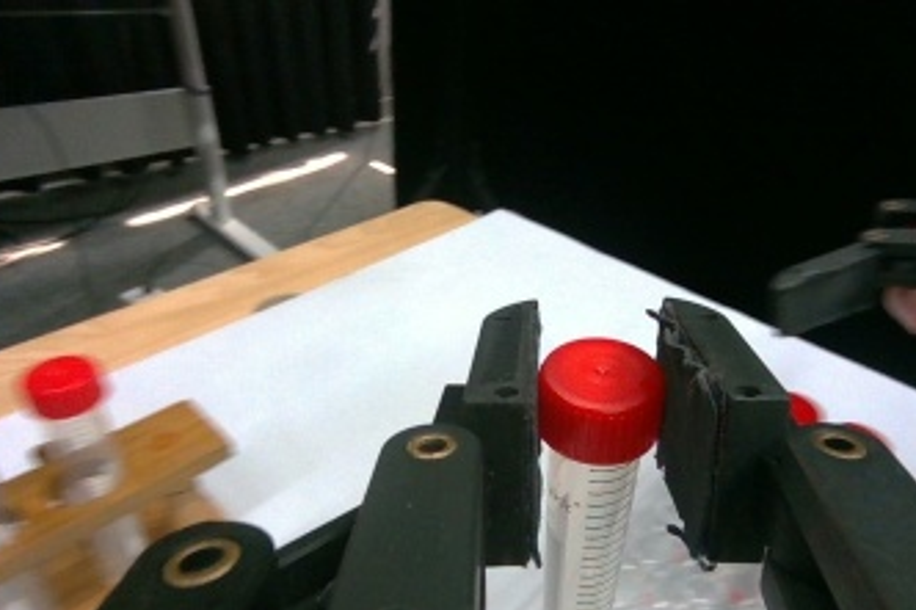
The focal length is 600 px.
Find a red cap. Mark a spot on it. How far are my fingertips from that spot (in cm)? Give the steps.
Where the fingertips would meet: at (594, 371), depth ~ 11.4 cm
Red cap: at (62, 382), depth ~ 18.4 cm
Ahead = object depth - fingertip depth = 18.4 - 11.4 = 7.0 cm
Right of the fingertips ~ -15.9 cm
Down from the fingertips ~ 0.8 cm
Distance = sqrt(ahead**2 + right**2 + down**2) = sqrt(7.0**2 + (-15.9)**2 + 0.8**2) = 17.4 cm
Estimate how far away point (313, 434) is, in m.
0.354
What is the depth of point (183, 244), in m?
1.654
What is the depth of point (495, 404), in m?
0.074
